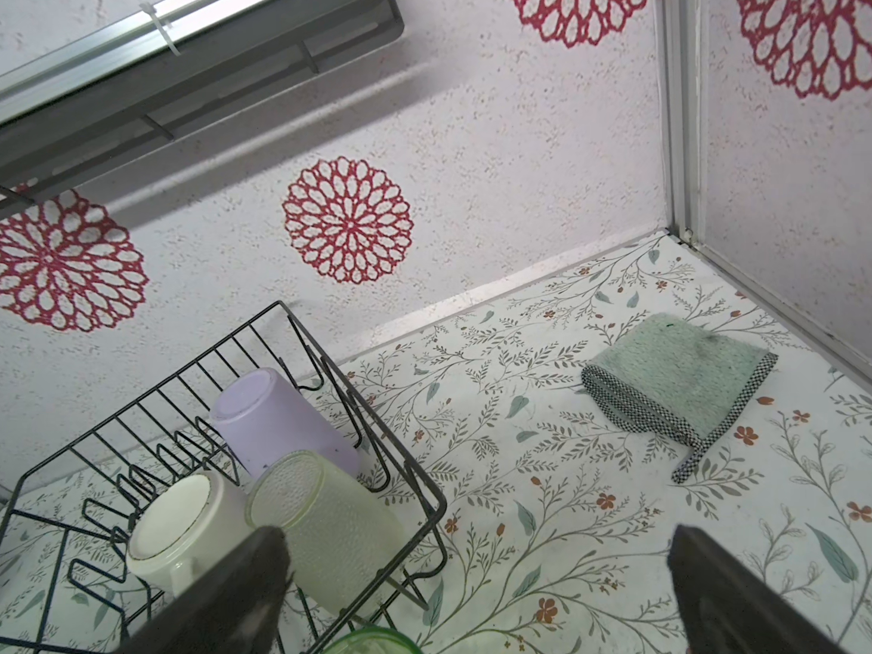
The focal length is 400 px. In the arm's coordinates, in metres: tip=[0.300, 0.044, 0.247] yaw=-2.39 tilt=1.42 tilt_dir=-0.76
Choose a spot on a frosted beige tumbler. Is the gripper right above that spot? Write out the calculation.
Frosted beige tumbler: at (328, 518)
Spot straight below the gripper: below the image
Offset right in the image ≈ -0.150 m
Offset up in the image ≈ 0.098 m
Image right, in the arm's axes = (cos(yaw), sin(yaw)) = (cos(-2.39), sin(-2.39)) = (-0.731, -0.683)
Image up, in the arm's axes = (-sin(yaw), cos(yaw)) = (0.683, -0.731)
Move = offset right · image right + offset up · image up = -0.150 · (-0.731, -0.683) + 0.098 · (0.683, -0.731) = (0.177, 0.031) m
Goal = tip + move = (0.300, 0.044) + (0.177, 0.031) = (0.477, 0.075) m
Length of the move = √(0.177² + 0.031²) = 0.180 m
Lined up (within 0.02 m)? 0.180 ≥ 0.02, so no
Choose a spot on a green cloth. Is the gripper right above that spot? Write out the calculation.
Green cloth: at (680, 378)
Spot straight below the gripper: below the image
Offset right in the image ≈ 0.118 m
Offset up in the image ≈ 0.226 m
Image right, in the arm's axes = (cos(yaw), sin(yaw)) = (cos(-2.39), sin(-2.39)) = (-0.731, -0.683)
Image up, in the arm's axes = (-sin(yaw), cos(yaw)) = (0.683, -0.731)
Move = offset right · image right + offset up · image up = 0.118 · (-0.731, -0.683) + 0.226 · (0.683, -0.731) = (0.068, -0.246) m
Goal = tip + move = (0.300, 0.044) + (0.068, -0.246) = (0.368, -0.202) m
Length of the move = √(0.068² + (-0.246)²) = 0.255 m
Lined up (within 0.02 m)? 0.255 ≥ 0.02, so no
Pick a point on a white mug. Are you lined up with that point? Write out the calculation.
White mug: at (185, 527)
Spot straight below the gripper: below the image
Offset right in the image ≈ -0.295 m
Offset up in the image ≈ 0.122 m
Image right, in the arm's axes = (cos(yaw), sin(yaw)) = (cos(-2.39), sin(-2.39)) = (-0.731, -0.683)
Image up, in the arm's axes = (-sin(yaw), cos(yaw)) = (0.683, -0.731)
Move = offset right · image right + offset up · image up = -0.295 · (-0.731, -0.683) + 0.122 · (0.683, -0.731) = (0.299, 0.112) m
Goal = tip + move = (0.300, 0.044) + (0.299, 0.112) = (0.599, 0.156) m
Length of the move = √(0.299² + 0.112²) = 0.319 m
Lined up (within 0.02 m)? 0.319 ≥ 0.02, so no
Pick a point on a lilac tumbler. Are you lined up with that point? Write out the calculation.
Lilac tumbler: at (277, 419)
Spot straight below the gripper: below the image
Offset right in the image ≈ -0.218 m
Offset up in the image ≈ 0.183 m
Image right, in the arm's axes = (cos(yaw), sin(yaw)) = (cos(-2.39), sin(-2.39)) = (-0.731, -0.683)
Image up, in the arm's axes = (-sin(yaw), cos(yaw)) = (0.683, -0.731)
Move = offset right · image right + offset up · image up = -0.218 · (-0.731, -0.683) + 0.183 · (0.683, -0.731) = (0.284, 0.015) m
Goal = tip + move = (0.300, 0.044) + (0.284, 0.015) = (0.584, 0.059) m
Length of the move = √(0.284² + 0.015²) = 0.284 m
Lined up (within 0.02 m)? 0.284 ≥ 0.02, so no
